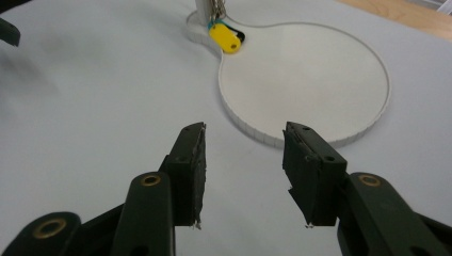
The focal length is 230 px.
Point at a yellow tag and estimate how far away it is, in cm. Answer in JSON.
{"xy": [223, 35], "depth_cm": 27.1}
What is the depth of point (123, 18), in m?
0.343
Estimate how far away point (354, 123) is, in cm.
20.0
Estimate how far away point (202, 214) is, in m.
0.183
